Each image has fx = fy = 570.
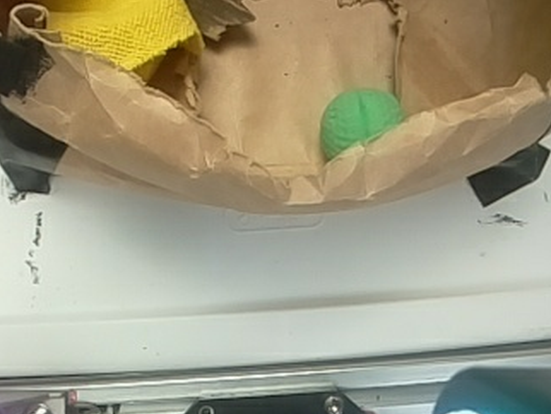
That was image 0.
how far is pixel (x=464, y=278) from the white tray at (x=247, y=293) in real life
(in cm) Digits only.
11
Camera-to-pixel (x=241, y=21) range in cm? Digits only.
28
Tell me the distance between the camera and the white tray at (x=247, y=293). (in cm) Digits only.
28
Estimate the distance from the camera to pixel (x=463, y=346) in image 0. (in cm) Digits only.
29
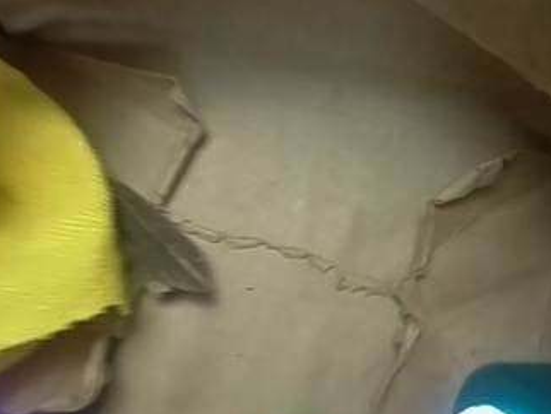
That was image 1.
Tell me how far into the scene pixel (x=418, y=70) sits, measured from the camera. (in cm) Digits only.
23
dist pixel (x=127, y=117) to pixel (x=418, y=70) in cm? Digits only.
12
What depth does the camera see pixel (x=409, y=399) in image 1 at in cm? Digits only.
21
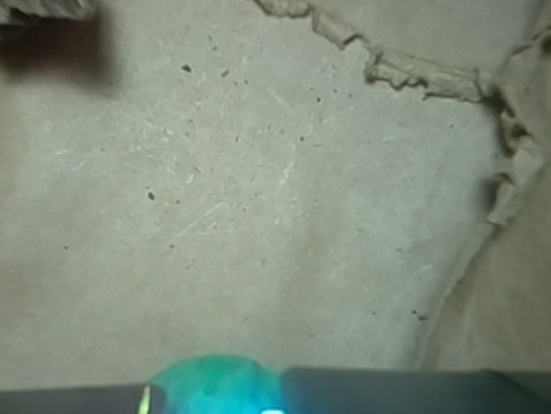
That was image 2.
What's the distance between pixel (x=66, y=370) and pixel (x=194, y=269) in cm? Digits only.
3
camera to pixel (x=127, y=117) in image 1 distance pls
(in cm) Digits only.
23
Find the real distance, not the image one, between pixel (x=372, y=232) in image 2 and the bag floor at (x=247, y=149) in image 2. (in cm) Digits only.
3
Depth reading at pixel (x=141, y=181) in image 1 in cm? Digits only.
23
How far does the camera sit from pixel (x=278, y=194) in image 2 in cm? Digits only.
11
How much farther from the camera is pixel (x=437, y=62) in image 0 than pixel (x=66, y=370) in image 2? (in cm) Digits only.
20
